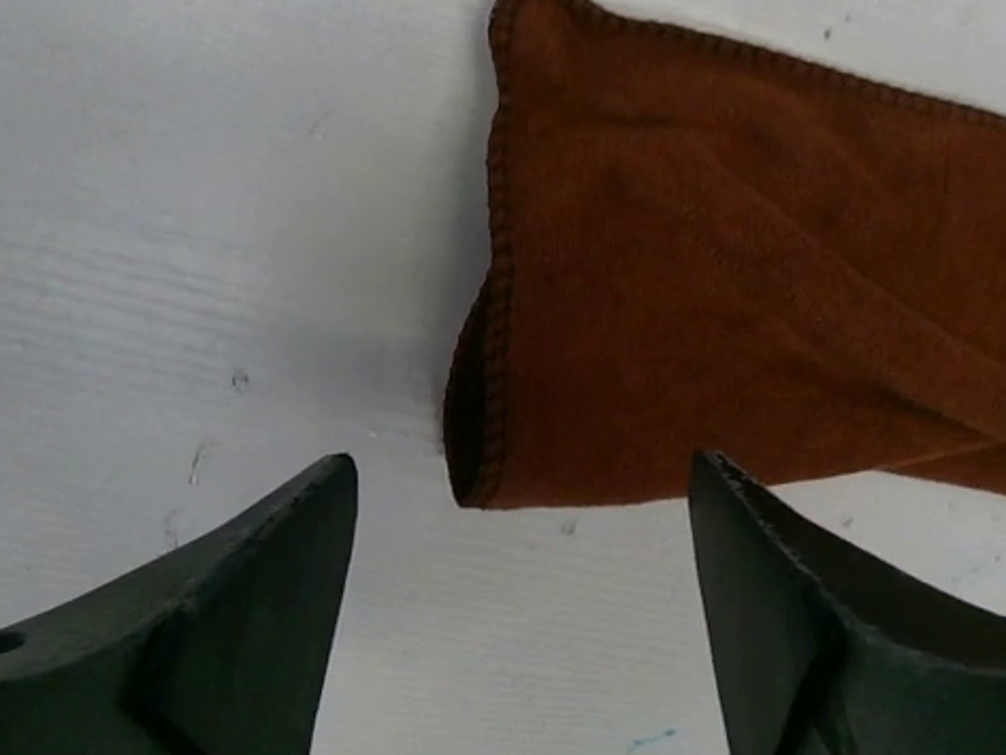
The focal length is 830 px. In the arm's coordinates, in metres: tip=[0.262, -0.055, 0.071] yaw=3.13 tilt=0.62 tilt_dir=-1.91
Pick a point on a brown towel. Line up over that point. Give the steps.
Brown towel: pixel (804, 269)
Spot straight below the gripper: (484, 370)
Gap right in the picture ≈ 0.084 m
Gap up in the picture ≈ 0.021 m
Picture right, in the arm's axes = (cos(yaw), sin(yaw)) = (cos(3.13), sin(3.13)) = (-1.000, 0.012)
Picture up, in the arm's axes = (-sin(yaw), cos(yaw)) = (-0.012, -1.000)
Move = gap right × picture right + gap up × picture up = 0.084 × (-1.000, 0.012) + 0.021 × (-0.012, -1.000) = (-0.084, -0.020) m
Target = tip + move = (0.262, -0.055) + (-0.084, -0.020) = (0.178, -0.075) m
Length of the move = √((-0.084)² + (-0.020)²) = 0.086 m
Lined up before moving (within 0.02 m)? 0.086 ≥ 0.02, so no
